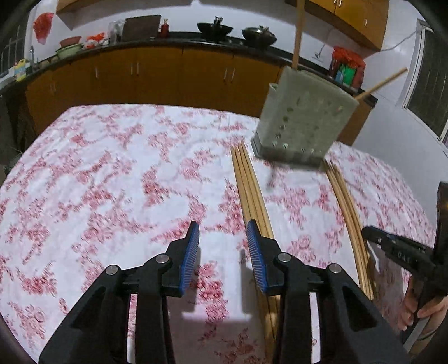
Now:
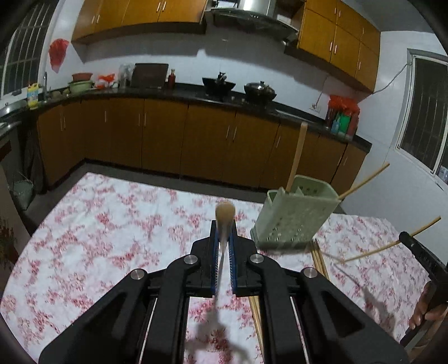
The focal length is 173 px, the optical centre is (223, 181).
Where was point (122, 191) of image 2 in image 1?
[103, 112]
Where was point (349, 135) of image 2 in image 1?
[353, 87]
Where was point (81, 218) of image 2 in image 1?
[55, 143]
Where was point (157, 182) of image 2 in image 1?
hidden
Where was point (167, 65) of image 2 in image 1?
[159, 16]
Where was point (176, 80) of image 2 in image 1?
[170, 29]
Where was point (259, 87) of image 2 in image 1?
[258, 31]
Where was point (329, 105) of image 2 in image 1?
[333, 55]
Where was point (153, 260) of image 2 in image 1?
[124, 169]
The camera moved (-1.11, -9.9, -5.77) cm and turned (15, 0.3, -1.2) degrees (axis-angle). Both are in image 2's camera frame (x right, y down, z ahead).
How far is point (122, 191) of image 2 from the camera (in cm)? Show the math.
Match in image 1: (103, 112)
Lens distortion: too large to triangulate
Depth by eye ≈ 37.2 cm
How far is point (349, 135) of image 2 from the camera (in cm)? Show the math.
Match in image 1: (353, 87)
Lens distortion: too large to triangulate
Depth by eye ≈ 166.3 cm
